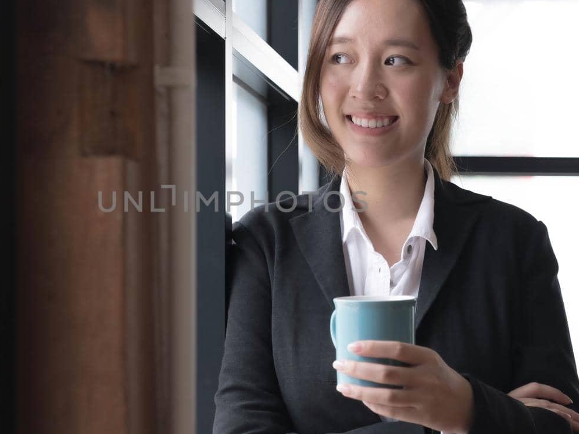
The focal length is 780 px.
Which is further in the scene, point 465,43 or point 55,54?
point 465,43

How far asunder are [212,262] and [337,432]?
0.29 m

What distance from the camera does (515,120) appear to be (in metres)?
2.88

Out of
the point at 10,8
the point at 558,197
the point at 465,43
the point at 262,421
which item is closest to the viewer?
the point at 10,8

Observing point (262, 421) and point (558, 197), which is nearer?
point (262, 421)

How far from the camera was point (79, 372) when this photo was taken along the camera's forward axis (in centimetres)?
59

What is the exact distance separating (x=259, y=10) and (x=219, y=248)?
95 cm

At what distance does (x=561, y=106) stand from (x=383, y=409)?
2297mm

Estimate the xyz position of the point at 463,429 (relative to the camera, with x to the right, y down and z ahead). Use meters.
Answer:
(0.20, 0.24, 0.92)

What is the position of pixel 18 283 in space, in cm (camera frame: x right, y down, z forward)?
(-21, 5, 59)

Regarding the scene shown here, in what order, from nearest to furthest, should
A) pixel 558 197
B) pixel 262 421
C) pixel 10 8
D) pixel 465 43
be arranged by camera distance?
pixel 10 8, pixel 262 421, pixel 465 43, pixel 558 197

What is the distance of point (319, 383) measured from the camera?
3.42 feet

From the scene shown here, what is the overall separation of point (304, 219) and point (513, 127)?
75.9 inches

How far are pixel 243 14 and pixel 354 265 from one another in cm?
81

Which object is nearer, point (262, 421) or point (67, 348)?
point (67, 348)

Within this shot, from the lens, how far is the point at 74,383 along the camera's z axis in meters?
0.59

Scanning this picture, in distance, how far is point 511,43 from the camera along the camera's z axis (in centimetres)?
289

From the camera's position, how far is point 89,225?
0.59m

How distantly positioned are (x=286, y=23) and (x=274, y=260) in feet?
3.29

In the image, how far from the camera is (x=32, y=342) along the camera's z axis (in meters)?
0.59

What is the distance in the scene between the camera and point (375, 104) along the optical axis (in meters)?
1.10

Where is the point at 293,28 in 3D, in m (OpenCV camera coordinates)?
(0.01, -0.47, 1.96)

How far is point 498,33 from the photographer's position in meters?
2.91
